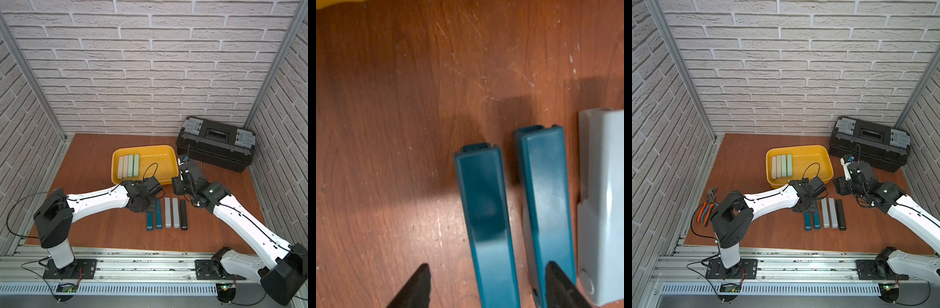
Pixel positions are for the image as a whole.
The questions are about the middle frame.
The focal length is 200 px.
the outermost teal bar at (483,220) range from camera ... 11.7cm
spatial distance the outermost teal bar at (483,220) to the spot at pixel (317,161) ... 11.6cm
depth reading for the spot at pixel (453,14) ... 12.8cm
